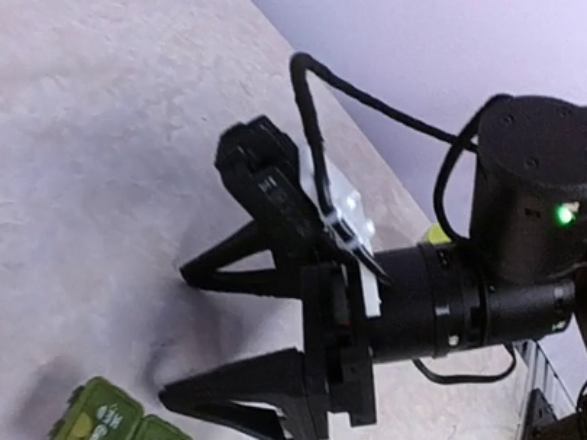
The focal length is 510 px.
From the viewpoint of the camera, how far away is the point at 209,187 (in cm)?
36.8

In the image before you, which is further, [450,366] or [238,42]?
[238,42]

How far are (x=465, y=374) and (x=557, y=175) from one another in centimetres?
37.3

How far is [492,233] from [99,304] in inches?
7.66

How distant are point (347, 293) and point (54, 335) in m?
0.140

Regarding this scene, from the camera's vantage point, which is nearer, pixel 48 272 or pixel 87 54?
pixel 48 272

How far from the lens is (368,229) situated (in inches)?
7.77

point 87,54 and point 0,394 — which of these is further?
point 87,54

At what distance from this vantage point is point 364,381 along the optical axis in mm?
211

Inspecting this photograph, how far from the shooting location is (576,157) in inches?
6.63

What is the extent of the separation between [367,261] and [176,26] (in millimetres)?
371

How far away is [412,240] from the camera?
1.837 feet

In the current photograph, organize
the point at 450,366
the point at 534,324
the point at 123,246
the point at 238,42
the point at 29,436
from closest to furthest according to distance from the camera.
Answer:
1. the point at 29,436
2. the point at 534,324
3. the point at 123,246
4. the point at 450,366
5. the point at 238,42

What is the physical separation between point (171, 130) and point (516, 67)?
0.461 metres

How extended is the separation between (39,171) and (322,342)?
0.614 feet

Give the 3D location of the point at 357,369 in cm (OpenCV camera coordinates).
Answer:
(2.7, 6.2, 20.6)

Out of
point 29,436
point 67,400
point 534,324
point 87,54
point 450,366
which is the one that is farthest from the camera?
point 450,366

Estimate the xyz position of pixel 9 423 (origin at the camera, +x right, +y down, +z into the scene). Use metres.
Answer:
(-0.120, 0.087, 0.184)

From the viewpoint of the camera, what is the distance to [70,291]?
24.3cm

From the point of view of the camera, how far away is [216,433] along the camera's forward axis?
0.841 ft

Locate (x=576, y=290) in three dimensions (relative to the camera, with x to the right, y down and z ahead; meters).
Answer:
(0.142, 0.033, 0.229)

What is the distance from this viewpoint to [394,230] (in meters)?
0.543

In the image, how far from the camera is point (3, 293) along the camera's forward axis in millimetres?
216
